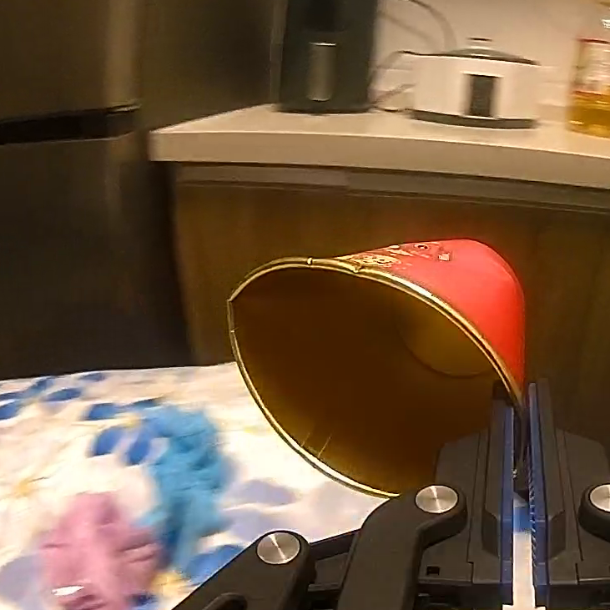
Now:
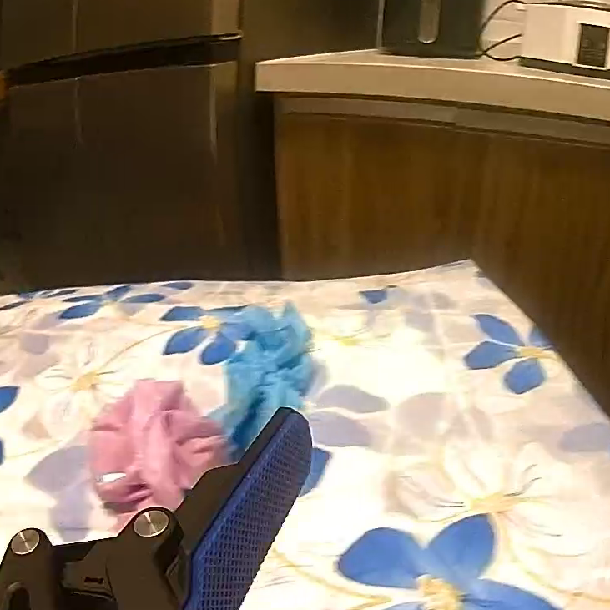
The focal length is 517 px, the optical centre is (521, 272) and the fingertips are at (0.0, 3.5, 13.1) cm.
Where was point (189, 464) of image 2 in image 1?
[131, 573]
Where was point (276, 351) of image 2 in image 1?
[194, 453]
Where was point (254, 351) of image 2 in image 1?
[174, 453]
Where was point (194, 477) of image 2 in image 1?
[137, 586]
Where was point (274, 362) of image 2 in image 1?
[192, 464]
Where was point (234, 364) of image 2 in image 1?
[157, 468]
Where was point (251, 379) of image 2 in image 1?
[174, 482]
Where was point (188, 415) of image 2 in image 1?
[123, 526]
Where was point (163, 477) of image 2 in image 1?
[112, 587]
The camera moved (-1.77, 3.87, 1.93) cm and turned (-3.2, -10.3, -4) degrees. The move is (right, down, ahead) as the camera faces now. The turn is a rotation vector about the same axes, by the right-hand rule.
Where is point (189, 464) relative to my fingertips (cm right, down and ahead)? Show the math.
Match in image 1: (131, 573)
Lens distortion: too large to triangulate
Depth by eye ≈ 18.9 cm
Right of the camera ≈ -15.3 cm
Down from the camera ≈ 8.8 cm
From the fingertips = (right, down, depth) - fingertips = (-15.3, 8.8, 18.9) - (0.0, 3.5, 13.1) = (-15.3, 5.3, 5.8) cm
Is that point where the fingertips would close? no
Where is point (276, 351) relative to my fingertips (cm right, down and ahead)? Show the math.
Match in image 1: (194, 453)
Lens distortion: too large to triangulate
Depth by eye ≈ 28.8 cm
Right of the camera ≈ -15.0 cm
Down from the camera ≈ 4.8 cm
From the fingertips = (right, down, depth) - fingertips = (-15.0, 4.8, 28.8) - (0.0, 3.5, 13.1) = (-15.0, 1.3, 15.7) cm
Is that point where the fingertips would close? no
